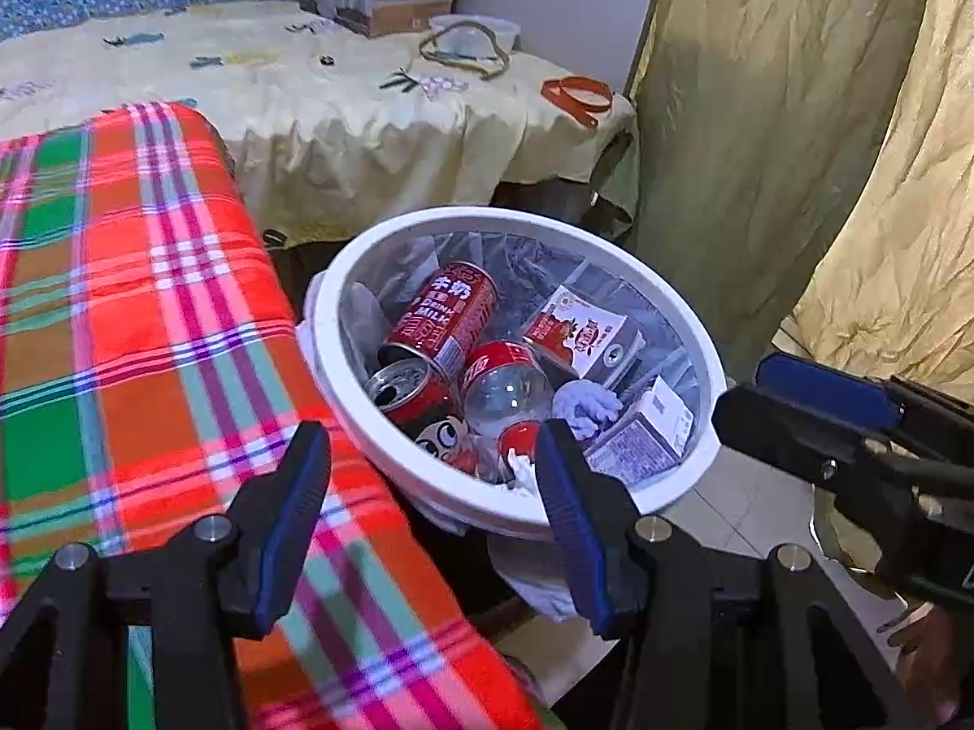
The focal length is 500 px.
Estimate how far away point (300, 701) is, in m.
0.119
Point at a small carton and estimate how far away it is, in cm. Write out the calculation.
Position in the image: (584, 332)
Endpoints: (562, 370), (603, 308)
Size in the image = sqrt((603 - 562)**2 + (370 - 308)**2) = 74 px
True size ~ 5.0 cm
Distance = focal length * true size / size in the image = 500 * 5.0 / 74 = 33.8 cm
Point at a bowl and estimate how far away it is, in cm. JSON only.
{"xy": [471, 32], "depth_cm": 108.1}
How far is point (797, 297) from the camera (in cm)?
81.9
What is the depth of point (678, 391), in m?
0.291
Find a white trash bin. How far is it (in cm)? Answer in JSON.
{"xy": [677, 307], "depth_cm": 31.0}
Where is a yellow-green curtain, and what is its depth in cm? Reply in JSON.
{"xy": [804, 28], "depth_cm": 61.5}
